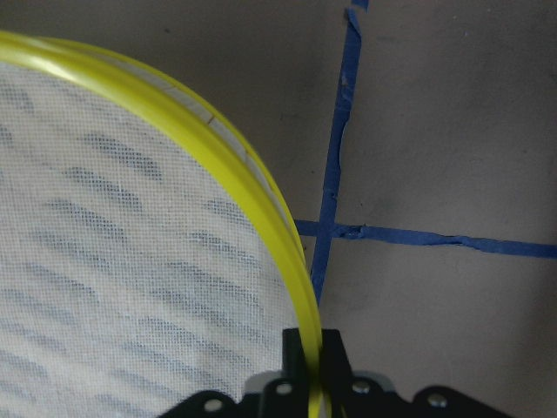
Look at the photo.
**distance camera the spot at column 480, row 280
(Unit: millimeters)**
The camera is 282 mm from the spot at column 480, row 280.

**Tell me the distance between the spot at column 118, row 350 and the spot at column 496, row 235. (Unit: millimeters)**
approx 243 mm

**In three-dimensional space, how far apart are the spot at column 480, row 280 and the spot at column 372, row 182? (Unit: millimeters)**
I'd say 108 mm.

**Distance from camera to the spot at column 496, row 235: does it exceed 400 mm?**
no

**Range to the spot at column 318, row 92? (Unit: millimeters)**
Maybe 242 mm.

